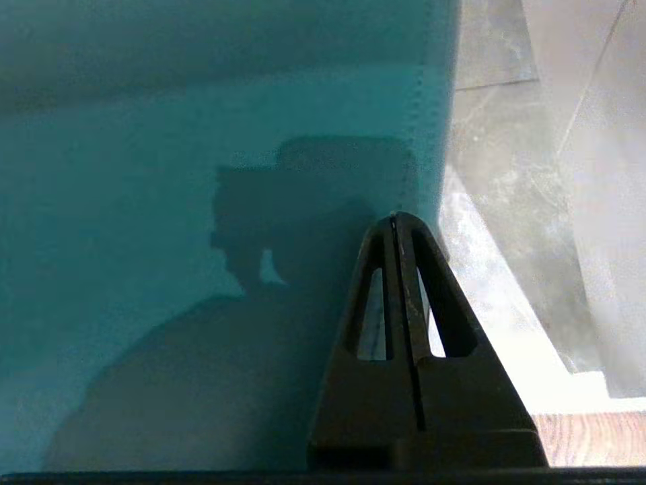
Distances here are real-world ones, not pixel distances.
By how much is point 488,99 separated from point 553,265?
0.354m

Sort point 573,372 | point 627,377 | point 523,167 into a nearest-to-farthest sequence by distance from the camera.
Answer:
point 627,377, point 573,372, point 523,167

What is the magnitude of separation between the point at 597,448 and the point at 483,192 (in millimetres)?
438

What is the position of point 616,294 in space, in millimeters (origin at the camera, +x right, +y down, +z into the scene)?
(364, 65, 507)

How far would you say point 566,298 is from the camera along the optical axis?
2.177 ft

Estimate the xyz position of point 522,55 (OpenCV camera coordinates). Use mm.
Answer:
(402, -377, 841)

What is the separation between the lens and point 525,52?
842 mm

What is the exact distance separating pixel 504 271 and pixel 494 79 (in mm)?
398

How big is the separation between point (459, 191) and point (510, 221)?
106 mm

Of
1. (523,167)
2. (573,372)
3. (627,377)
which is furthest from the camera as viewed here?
(523,167)

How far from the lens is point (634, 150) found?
0.442 metres

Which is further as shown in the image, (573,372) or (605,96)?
(573,372)

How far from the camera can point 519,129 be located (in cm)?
78.7

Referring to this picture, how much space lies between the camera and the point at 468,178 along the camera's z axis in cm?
78.0

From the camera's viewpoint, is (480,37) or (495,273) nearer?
(495,273)

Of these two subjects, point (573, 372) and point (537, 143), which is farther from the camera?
point (537, 143)

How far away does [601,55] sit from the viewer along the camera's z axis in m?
0.494

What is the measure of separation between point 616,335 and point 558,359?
0.141 metres

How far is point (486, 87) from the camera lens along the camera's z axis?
0.839 m

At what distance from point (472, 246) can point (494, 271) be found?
5.7cm

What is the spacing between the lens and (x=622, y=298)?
0.491 m

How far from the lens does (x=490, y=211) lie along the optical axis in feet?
2.453

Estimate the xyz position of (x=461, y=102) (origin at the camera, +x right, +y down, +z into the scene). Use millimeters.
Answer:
(276, -276, 840)
